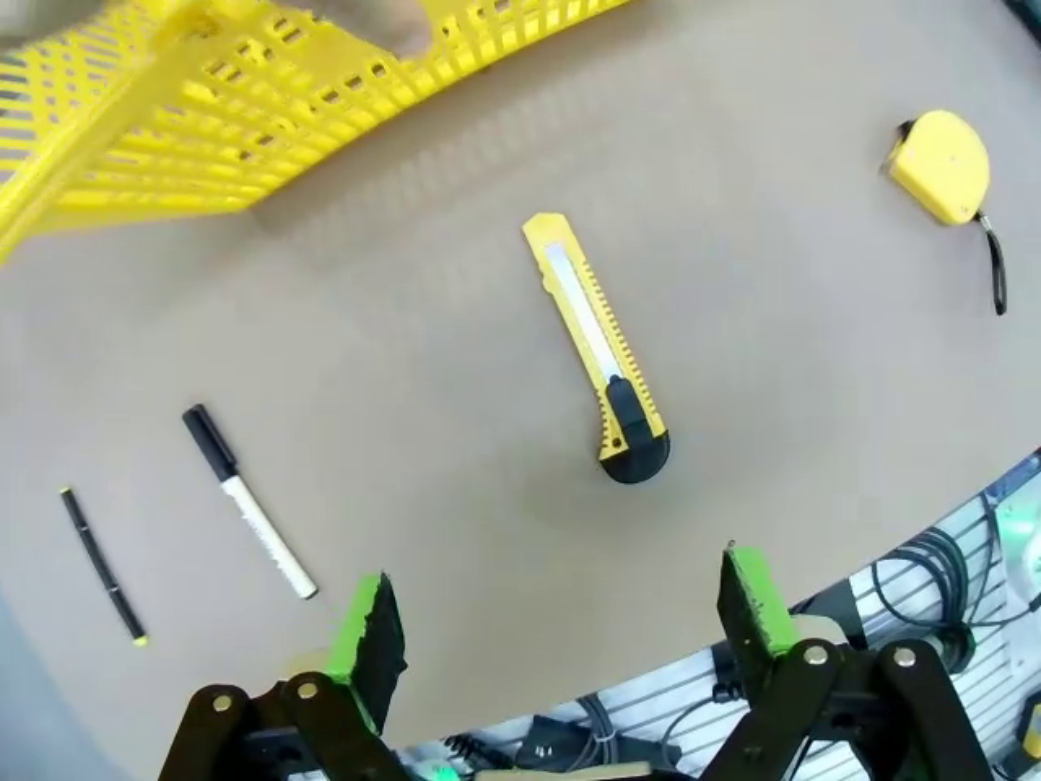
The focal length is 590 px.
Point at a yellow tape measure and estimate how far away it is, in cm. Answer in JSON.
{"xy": [940, 165], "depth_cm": 24.4}
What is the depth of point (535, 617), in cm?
32.7
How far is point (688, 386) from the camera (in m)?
0.299
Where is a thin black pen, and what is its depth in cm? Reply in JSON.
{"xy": [103, 565], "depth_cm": 36.1}
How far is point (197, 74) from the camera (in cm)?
13.4
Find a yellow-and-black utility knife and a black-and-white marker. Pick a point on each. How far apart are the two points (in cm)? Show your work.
Yellow-and-black utility knife: pixel (597, 349), depth ~ 29.7 cm
Black-and-white marker: pixel (246, 500), depth ~ 33.1 cm
Gap across the image ~ 22.4 cm
Depth gap = 33.1 - 29.7 = 3.4 cm
Straight-line distance = sqrt(gap across the image**2 + depth gap**2) = sqrt(22.4**2 + 3.4**2) = 22.7 cm
